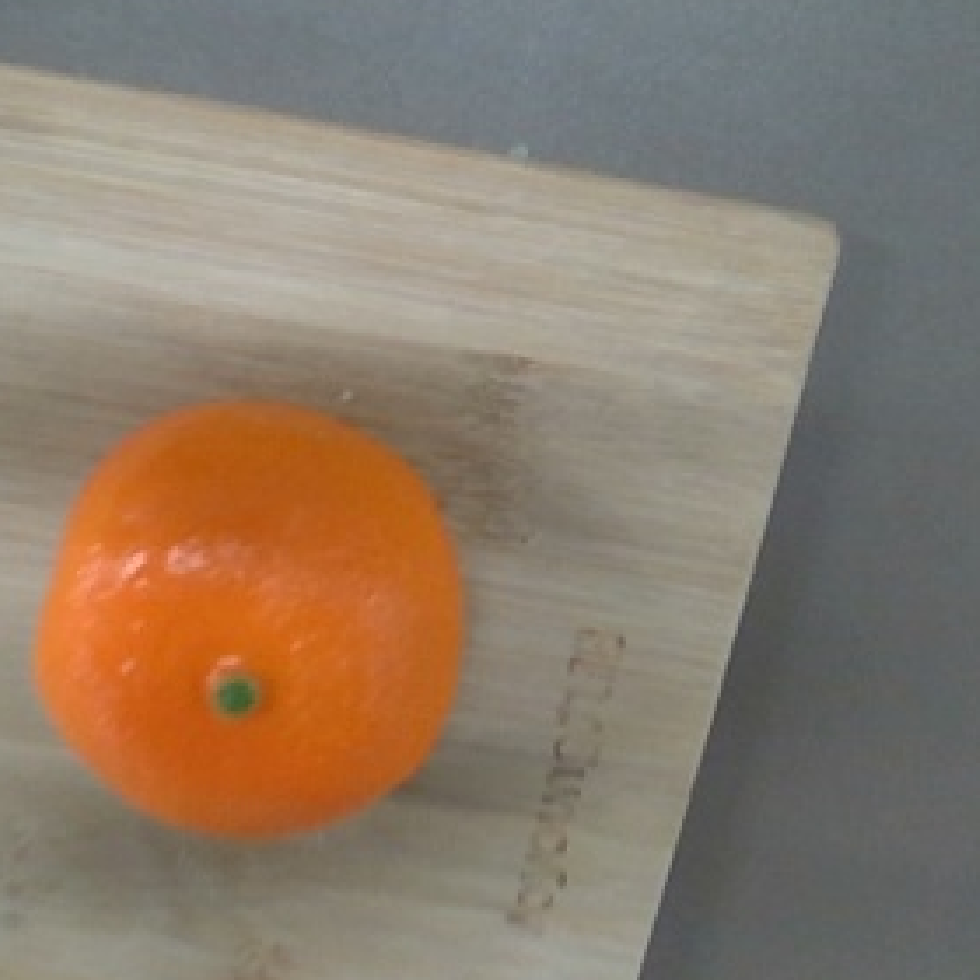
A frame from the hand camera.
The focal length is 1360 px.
object width the orange @ <246, 645> ... 6.6 centimeters
